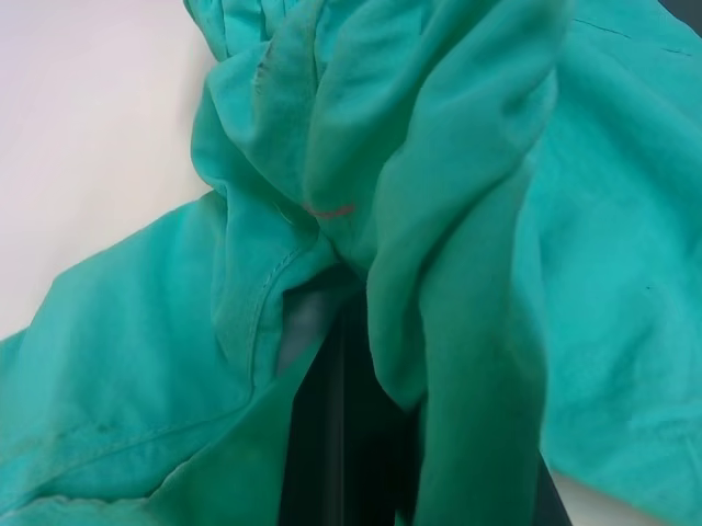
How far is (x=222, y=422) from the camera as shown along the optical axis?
0.089m

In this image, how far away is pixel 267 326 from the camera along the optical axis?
0.298 ft

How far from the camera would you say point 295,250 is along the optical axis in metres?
0.093

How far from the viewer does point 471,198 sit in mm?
60

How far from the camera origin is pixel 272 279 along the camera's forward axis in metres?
0.091

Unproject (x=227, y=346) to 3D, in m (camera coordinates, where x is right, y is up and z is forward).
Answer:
(-0.026, -0.018, 0.093)

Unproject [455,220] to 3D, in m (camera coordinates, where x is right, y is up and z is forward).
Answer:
(0.015, 0.006, 0.061)

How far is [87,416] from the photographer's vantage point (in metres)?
0.088

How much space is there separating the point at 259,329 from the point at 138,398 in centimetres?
2.9

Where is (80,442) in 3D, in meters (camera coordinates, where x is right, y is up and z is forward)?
(-0.054, -0.036, 0.086)

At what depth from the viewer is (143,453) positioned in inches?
3.38

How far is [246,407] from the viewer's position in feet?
0.292

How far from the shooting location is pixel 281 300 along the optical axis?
0.302ft
